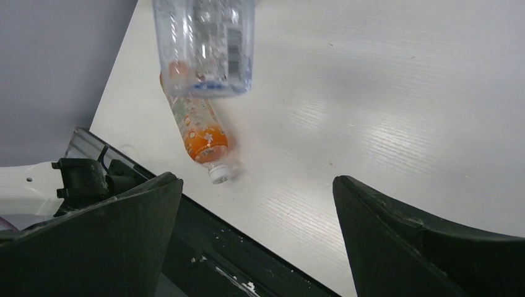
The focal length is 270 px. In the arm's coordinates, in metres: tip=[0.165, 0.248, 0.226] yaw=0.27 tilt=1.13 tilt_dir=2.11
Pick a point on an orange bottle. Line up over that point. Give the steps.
Orange bottle: pixel (205, 138)
Spot straight below the gripper: (341, 189)
Offset right in the picture ≈ -0.177 m
Offset up in the picture ≈ 0.072 m
Picture right, in the arm's axes = (cos(yaw), sin(yaw)) = (cos(0.27), sin(0.27)) = (0.964, 0.267)
Picture up, in the arm's axes = (-sin(yaw), cos(yaw)) = (-0.267, 0.964)
Move = offset right · picture right + offset up · picture up = -0.177 · (0.964, 0.267) + 0.072 · (-0.267, 0.964) = (-0.190, 0.022) m
Goal = tip + move = (0.165, 0.248) + (-0.190, 0.022) = (-0.025, 0.270) m
Length of the move = √((-0.190)² + 0.022²) = 0.191 m
Lined up before the move (within 0.02 m)? 0.191 ≥ 0.02, so no
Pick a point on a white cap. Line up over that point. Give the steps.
White cap: pixel (219, 172)
Spot straight below the gripper: (341, 189)
Offset right in the picture ≈ -0.161 m
Offset up in the picture ≈ 0.024 m
Picture right, in the arm's axes = (cos(yaw), sin(yaw)) = (cos(0.27), sin(0.27)) = (0.964, 0.267)
Picture up, in the arm's axes = (-sin(yaw), cos(yaw)) = (-0.267, 0.964)
Move = offset right · picture right + offset up · picture up = -0.161 · (0.964, 0.267) + 0.024 · (-0.267, 0.964) = (-0.162, -0.020) m
Goal = tip + move = (0.165, 0.248) + (-0.162, -0.020) = (0.003, 0.228) m
Length of the move = √((-0.162)² + (-0.020)²) = 0.163 m
Lined up before the move (within 0.02 m)? 0.163 ≥ 0.02, so no
